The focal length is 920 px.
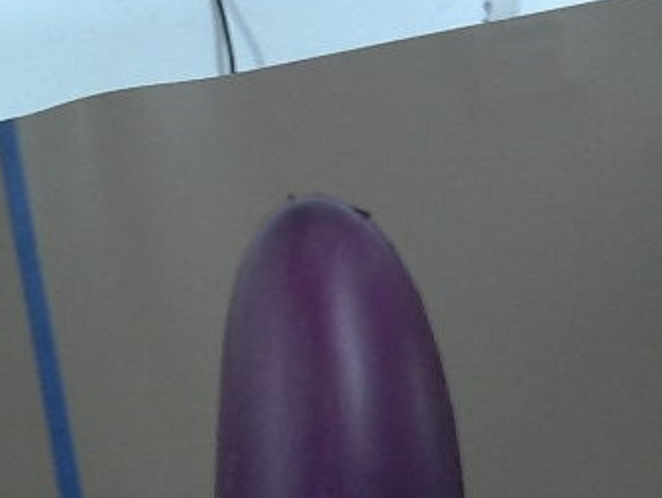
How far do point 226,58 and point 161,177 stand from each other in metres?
0.118

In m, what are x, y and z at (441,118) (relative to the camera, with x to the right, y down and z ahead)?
(0.045, -0.054, 0.381)

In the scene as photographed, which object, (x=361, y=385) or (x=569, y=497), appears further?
(x=569, y=497)

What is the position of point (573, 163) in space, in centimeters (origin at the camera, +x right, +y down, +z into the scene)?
(9.7, -3.4, 38.0)

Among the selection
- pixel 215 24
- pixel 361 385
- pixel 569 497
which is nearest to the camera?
pixel 361 385

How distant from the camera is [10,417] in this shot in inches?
14.62

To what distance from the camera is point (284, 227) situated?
134 millimetres

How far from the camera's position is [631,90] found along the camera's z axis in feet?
1.254

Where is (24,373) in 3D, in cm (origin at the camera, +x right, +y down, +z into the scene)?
(-12.6, 5.2, 37.3)

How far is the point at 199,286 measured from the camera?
1.229ft

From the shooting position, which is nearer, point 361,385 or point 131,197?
point 361,385

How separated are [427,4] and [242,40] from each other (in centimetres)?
9.5

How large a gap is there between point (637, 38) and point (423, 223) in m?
0.115

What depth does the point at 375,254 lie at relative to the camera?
0.423 ft

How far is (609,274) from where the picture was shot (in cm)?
37.6

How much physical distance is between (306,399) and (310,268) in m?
0.019

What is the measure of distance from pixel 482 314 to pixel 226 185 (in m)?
0.116

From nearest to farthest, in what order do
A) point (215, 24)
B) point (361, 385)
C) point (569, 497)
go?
point (361, 385) < point (569, 497) < point (215, 24)

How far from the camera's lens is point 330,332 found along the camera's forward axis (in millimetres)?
120

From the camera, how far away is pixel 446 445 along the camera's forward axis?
12.1cm

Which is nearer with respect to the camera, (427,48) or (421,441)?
(421,441)

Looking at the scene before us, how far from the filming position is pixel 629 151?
0.380m

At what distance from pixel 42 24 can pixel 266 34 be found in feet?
0.392
